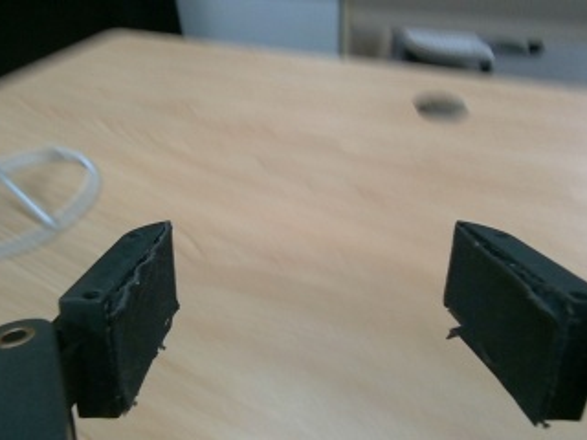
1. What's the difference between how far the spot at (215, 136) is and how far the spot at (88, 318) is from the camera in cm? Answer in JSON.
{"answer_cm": 32.3}
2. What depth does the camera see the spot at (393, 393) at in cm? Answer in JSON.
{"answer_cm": 19.6}
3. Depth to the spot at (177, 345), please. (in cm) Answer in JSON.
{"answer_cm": 22.1}
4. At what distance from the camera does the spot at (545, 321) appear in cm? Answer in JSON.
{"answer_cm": 6.9}
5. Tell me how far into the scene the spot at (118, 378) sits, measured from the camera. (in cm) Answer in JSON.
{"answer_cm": 6.7}
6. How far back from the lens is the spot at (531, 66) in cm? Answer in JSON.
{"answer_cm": 184.0}
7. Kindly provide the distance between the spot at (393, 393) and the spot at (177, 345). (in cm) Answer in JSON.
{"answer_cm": 11.7}
